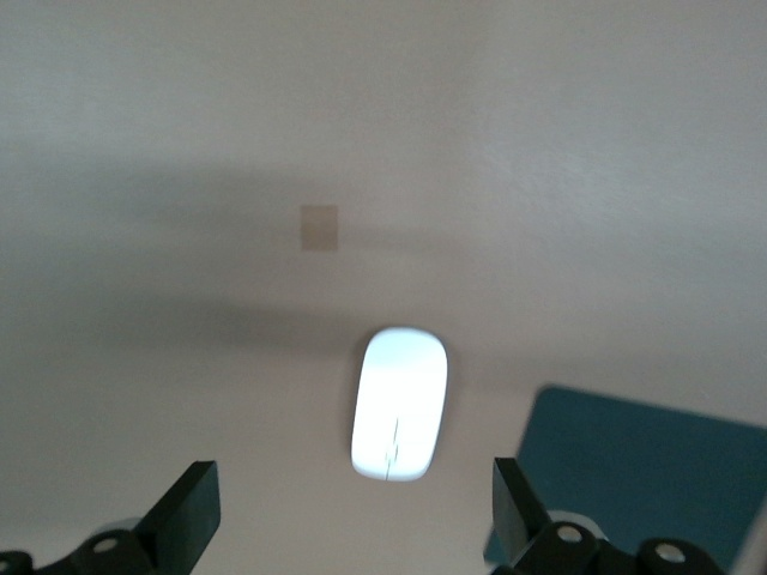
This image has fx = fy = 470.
Prompt: How much reach is still needed along the approach axis to get level with the mouse @ column 403, row 374?
A: 12.6 inches
B: 51.2 inches
C: 6.2 inches
D: 25.4 inches
Response: C

Prompt: L/R offset to the mouse @ column 403, row 374 from the tips?
A: right: 0.8 inches
B: left: 0.8 inches
Response: A

